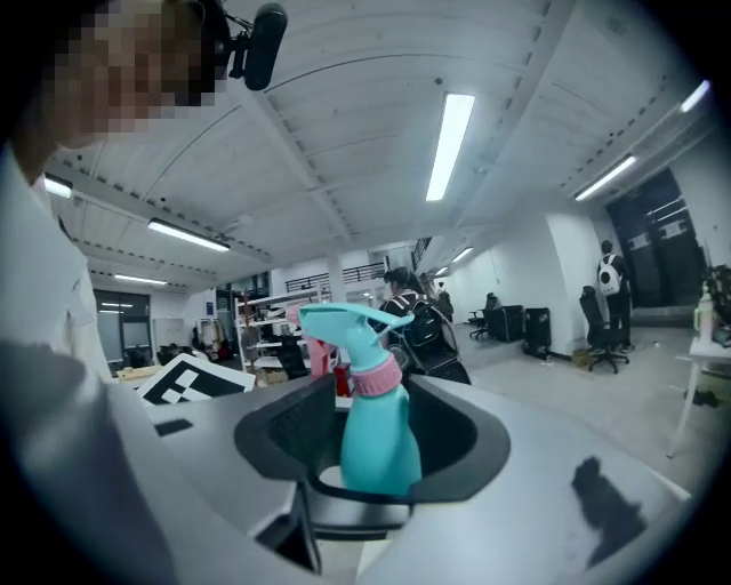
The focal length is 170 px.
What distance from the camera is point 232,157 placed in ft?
3.81

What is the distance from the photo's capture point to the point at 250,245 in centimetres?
302.8

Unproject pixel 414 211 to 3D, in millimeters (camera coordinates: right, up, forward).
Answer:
(797, 1508, 2928)

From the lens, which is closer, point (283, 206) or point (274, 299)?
point (283, 206)

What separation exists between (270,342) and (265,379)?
794 mm

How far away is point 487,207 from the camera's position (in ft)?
8.83

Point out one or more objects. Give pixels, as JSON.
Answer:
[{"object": "bottle", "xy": [372, 440]}, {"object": "pink collar", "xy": [375, 377]}]

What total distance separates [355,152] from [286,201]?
1115 millimetres

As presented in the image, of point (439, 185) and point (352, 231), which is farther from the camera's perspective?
point (352, 231)

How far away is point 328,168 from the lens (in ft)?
5.53

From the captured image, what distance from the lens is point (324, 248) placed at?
358.7 cm

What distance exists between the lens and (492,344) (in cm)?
320.3

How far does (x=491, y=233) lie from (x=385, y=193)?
3.15 m

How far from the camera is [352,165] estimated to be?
1.70m

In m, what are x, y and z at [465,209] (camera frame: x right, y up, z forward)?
(1.576, 1.408, 2.488)

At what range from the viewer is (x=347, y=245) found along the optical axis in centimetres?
355.9

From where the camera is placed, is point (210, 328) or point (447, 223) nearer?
point (447, 223)

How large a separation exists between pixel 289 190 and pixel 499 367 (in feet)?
14.35
